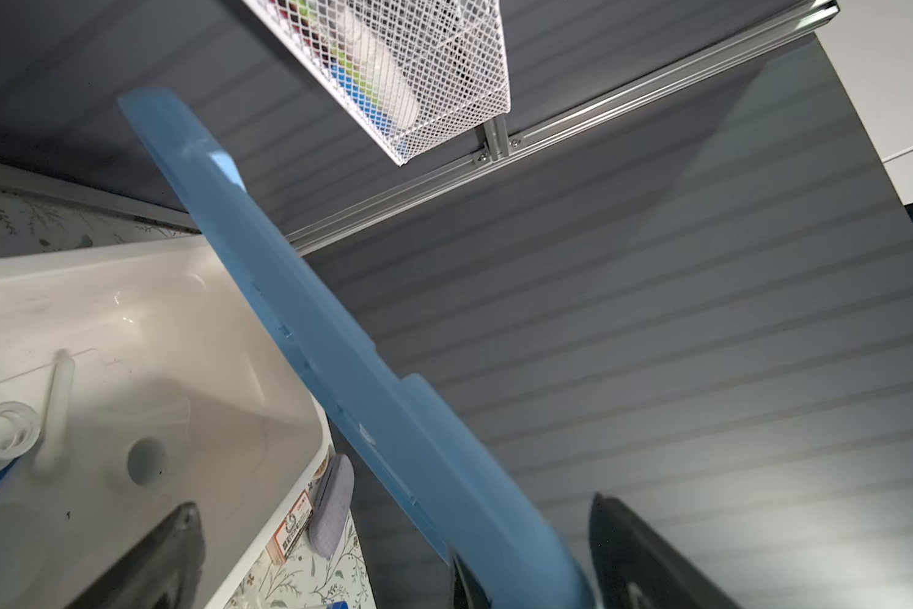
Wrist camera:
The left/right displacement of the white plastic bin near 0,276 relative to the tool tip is 20 cm to the left.
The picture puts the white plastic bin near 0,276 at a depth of 21 cm.
